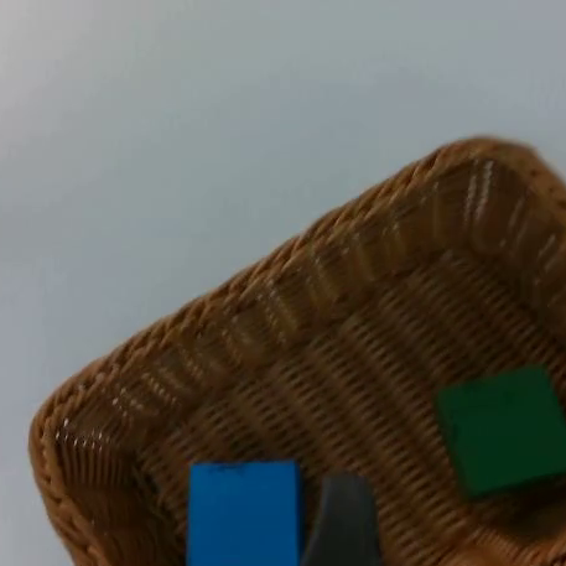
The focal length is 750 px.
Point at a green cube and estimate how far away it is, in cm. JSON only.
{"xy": [504, 427], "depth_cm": 34.1}
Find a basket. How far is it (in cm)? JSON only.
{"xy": [255, 291], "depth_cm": 37.5}
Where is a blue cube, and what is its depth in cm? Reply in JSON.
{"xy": [245, 518], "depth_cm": 34.2}
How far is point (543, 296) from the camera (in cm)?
40.3
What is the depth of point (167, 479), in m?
0.402
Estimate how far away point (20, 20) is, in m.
0.524
